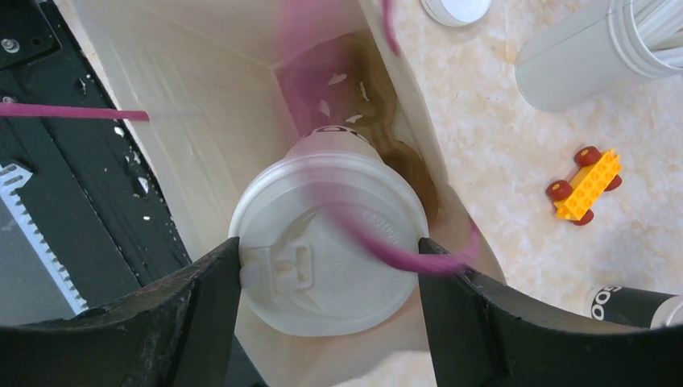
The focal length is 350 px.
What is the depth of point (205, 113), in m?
0.190
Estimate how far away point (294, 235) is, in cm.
13.6
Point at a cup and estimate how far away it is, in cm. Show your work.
Pixel: (586, 58)
Endpoints: (515, 75), (639, 36)
Span in pixels = sqrt((639 - 515)^2 + (75 - 36)^2) = 130 px
Real span ≈ 14.5 cm
Depth = focal length * real span / span in pixels = 350 * 14.5 / 130 = 39.0 cm
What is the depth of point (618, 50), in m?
0.327
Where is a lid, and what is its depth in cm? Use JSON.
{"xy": [323, 290], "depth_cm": 14.6}
